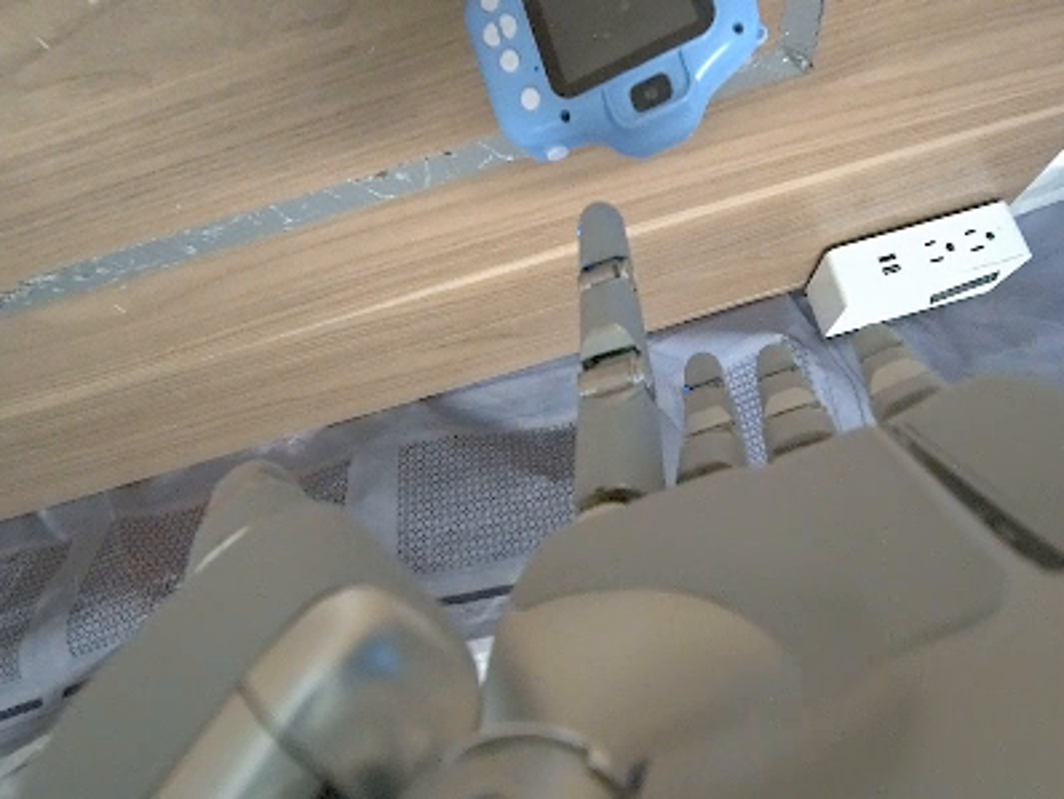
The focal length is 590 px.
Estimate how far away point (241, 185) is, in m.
0.236
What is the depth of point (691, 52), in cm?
16.3
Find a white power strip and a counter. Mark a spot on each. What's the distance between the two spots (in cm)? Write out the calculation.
White power strip: at (926, 273), depth: about 43.4 cm
Counter: at (100, 110), depth: about 19.1 cm
Offset in the image plane: about 39.3 cm
Depth offset = 43.4 - 19.1 = 24.3 cm
Total distance = sqrt(offset in the image plane^2 + depth offset^2) = sqrt(39.3^2 + 24.3^2) = 46.2 cm
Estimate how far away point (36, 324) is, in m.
0.282
